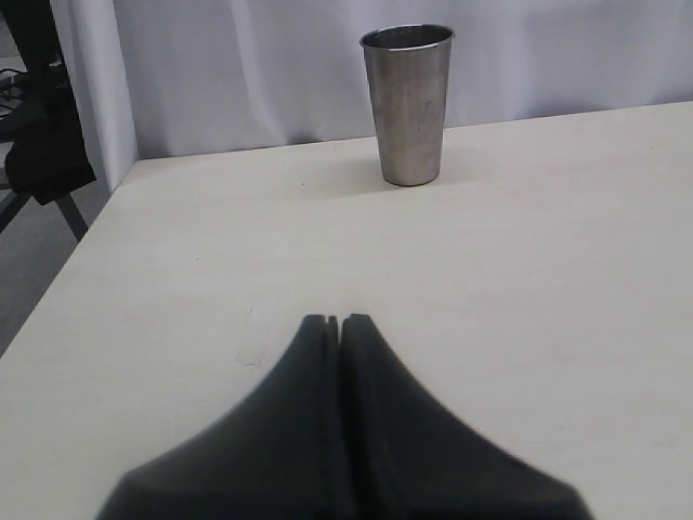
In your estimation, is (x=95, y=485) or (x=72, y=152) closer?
(x=95, y=485)

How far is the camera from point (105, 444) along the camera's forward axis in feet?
1.067

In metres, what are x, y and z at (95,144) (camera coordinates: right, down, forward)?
(-0.303, -0.111, 0.655)

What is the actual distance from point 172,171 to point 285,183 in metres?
0.159

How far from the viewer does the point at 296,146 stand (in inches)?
26.67

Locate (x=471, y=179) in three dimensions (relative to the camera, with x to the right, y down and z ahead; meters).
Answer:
(0.133, -0.059, 0.557)

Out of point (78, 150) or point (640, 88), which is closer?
point (640, 88)

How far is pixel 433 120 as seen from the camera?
516mm

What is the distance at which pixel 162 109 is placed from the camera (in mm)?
658

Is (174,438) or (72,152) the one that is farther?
(72,152)

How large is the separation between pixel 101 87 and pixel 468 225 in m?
0.441

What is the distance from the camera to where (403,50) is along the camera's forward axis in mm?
466

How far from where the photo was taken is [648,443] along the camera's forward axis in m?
0.287

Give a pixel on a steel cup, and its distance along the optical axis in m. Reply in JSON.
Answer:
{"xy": [408, 103], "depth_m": 0.497}

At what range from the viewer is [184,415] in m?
0.338

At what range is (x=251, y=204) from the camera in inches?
22.10

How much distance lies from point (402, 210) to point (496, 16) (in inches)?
10.73

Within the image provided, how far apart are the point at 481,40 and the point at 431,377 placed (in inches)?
17.38
